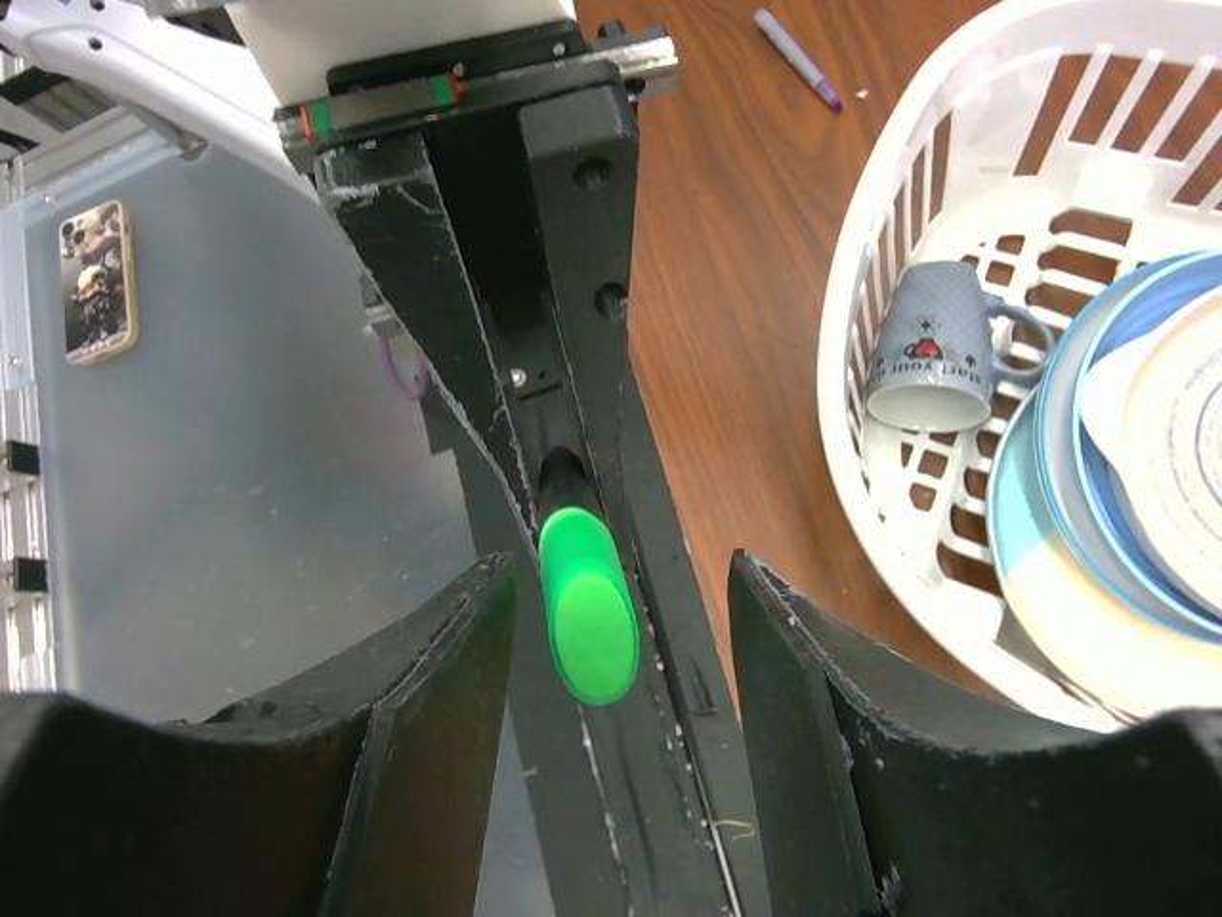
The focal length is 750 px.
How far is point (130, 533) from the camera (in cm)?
62.9
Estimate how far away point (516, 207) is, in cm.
17.0
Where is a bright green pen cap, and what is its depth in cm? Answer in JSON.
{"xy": [592, 619], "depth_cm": 12.7}
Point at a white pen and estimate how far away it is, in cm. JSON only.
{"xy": [833, 96], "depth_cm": 53.2}
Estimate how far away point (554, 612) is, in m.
0.13
